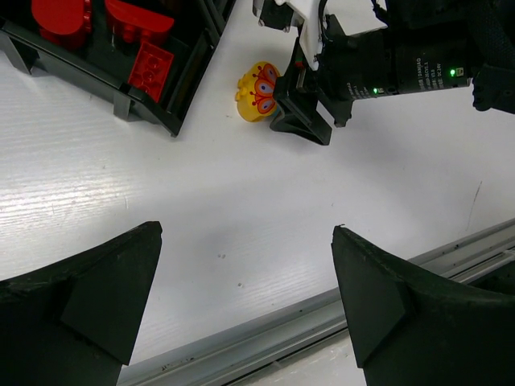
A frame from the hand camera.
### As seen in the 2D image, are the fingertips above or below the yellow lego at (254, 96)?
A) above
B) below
B

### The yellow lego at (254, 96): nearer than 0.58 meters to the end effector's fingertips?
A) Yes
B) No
A

